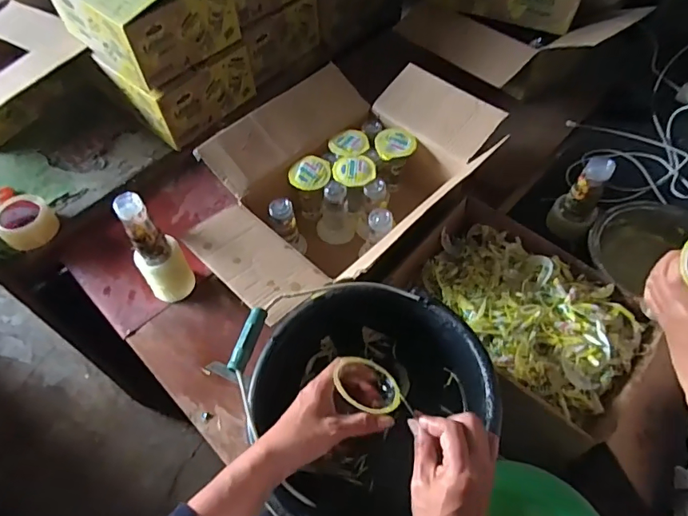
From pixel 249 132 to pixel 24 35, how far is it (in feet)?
2.001

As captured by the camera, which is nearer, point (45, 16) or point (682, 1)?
point (45, 16)

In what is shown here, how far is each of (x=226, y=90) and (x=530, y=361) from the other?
811 mm

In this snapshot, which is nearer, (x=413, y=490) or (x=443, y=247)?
(x=413, y=490)

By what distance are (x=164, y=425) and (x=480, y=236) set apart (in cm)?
111.3

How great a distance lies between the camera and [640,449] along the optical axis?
2.003 feet

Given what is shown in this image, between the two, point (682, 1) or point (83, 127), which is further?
point (682, 1)

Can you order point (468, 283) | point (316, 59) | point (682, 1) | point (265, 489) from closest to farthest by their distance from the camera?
point (265, 489) → point (468, 283) → point (316, 59) → point (682, 1)

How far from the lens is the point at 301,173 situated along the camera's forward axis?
83.5 cm

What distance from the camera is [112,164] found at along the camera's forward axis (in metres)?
0.988

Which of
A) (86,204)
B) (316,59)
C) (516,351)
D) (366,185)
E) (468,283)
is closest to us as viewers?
(516,351)

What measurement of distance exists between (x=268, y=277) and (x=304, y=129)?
0.329m

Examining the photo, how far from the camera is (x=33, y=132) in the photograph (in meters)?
1.099

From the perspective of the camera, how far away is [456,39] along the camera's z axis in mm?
1085

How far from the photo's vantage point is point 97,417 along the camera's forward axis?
1421 mm

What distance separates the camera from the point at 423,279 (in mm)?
746

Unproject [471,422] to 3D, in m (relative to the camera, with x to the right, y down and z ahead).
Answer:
(0.118, 0.153, 0.442)

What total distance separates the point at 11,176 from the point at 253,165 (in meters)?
0.568

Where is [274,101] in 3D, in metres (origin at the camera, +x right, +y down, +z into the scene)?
(-0.132, -0.296, 0.884)

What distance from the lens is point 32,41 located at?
1002mm

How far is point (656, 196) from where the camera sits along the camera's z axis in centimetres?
92.9

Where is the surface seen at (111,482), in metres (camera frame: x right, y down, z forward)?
(-0.668, 0.644, 1.330)

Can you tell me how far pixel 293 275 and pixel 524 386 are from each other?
0.356 m
